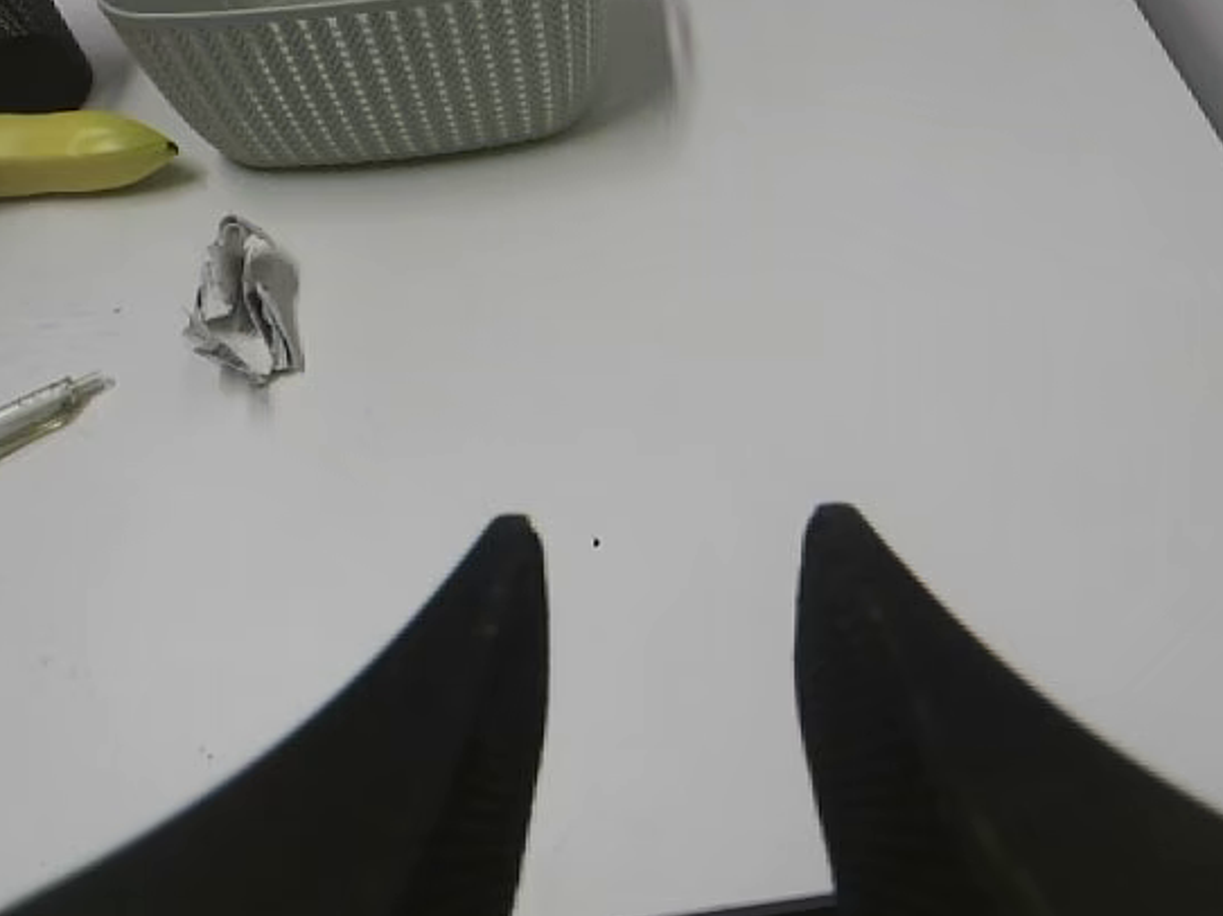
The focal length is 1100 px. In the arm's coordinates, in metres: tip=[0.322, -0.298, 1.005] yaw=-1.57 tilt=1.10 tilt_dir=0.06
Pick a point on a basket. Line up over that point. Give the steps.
Basket: at (362, 23)
Spot straight below the gripper: below the picture
Gap right in the picture ~ -0.127 m
Gap up in the picture ~ 0.311 m
Picture right, in the arm's axes = (cos(yaw), sin(yaw)) = (cos(-1.57), sin(-1.57)) = (0.001, -1.000)
Picture up, in the arm's axes = (-sin(yaw), cos(yaw)) = (1.000, 0.001)
Move = gap right * picture right + gap up * picture up = -0.127 * (0.001, -1.000) + 0.311 * (1.000, 0.001) = (0.311, 0.127) m
Target = tip + move = (0.322, -0.298) + (0.311, 0.127) = (0.633, -0.171) m
Length of the move = sqrt(0.311**2 + 0.127**2) = 0.336 m
Lined up to begin with (within 0.02 m)? 0.336 >= 0.02, so no
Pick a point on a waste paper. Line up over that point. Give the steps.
Waste paper: at (247, 294)
Spot straight below the gripper: below the picture
Gap right in the picture ~ -0.182 m
Gap up in the picture ~ 0.238 m
Picture right, in the arm's axes = (cos(yaw), sin(yaw)) = (cos(-1.57), sin(-1.57)) = (0.001, -1.000)
Picture up, in the arm's axes = (-sin(yaw), cos(yaw)) = (1.000, 0.001)
Move = gap right * picture right + gap up * picture up = -0.182 * (0.001, -1.000) + 0.238 * (1.000, 0.001) = (0.238, 0.182) m
Target = tip + move = (0.322, -0.298) + (0.238, 0.182) = (0.560, -0.116) m
Length of the move = sqrt(0.238**2 + 0.182**2) = 0.300 m
Lined up to begin with (within 0.02 m)? 0.300 >= 0.02, so no
